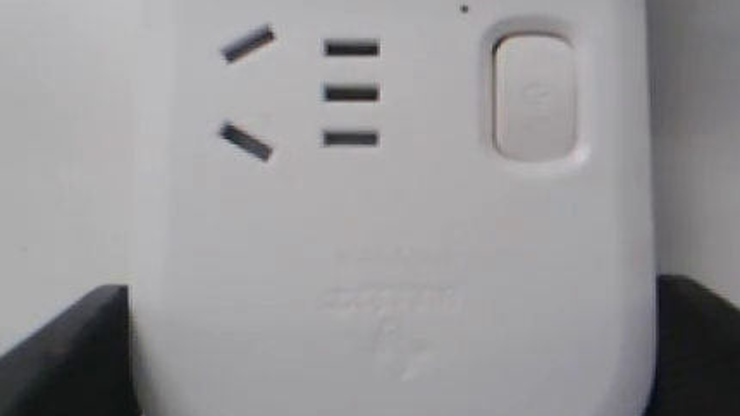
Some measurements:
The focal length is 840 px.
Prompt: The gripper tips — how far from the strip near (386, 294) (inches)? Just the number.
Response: 0.7

